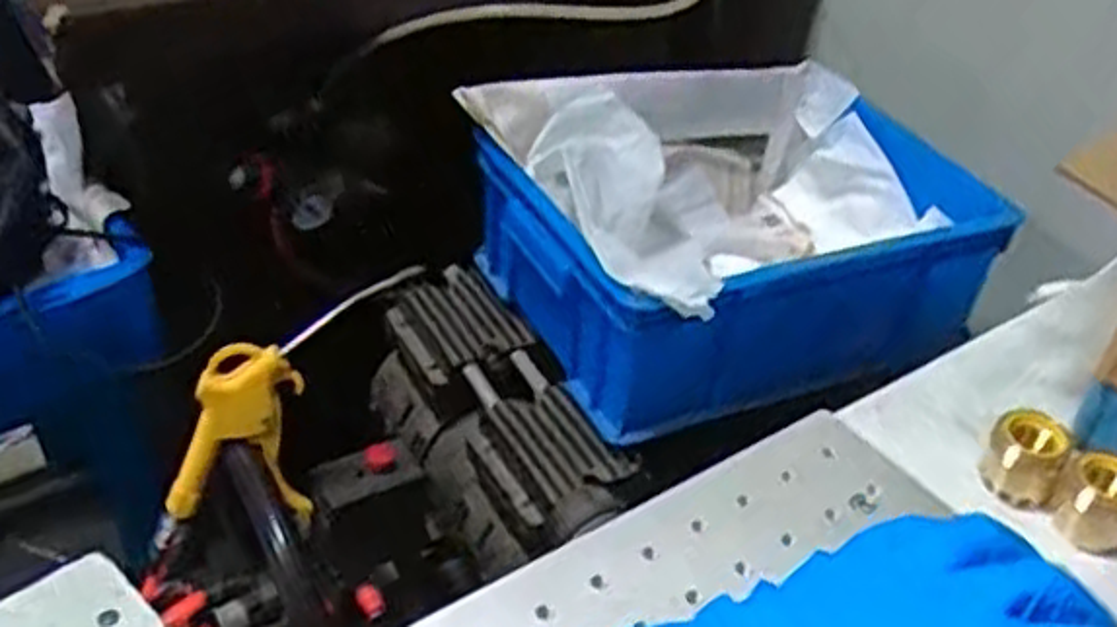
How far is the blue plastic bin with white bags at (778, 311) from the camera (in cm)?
87.2
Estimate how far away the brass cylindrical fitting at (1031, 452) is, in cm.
47.7
